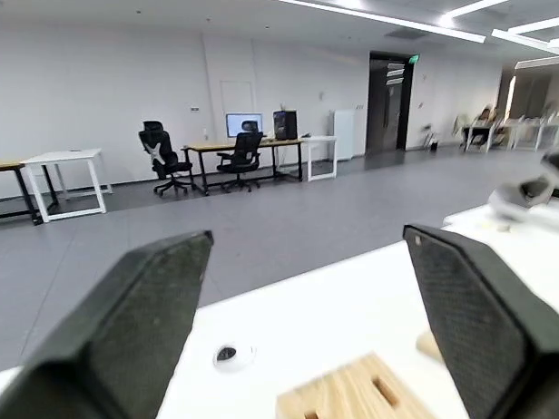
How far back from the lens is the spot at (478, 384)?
57 millimeters
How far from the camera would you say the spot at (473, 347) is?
59 millimeters
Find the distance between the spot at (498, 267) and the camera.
60 millimeters
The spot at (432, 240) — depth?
76 millimeters
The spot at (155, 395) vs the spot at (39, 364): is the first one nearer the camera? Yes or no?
No
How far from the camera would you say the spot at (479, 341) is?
57 millimeters
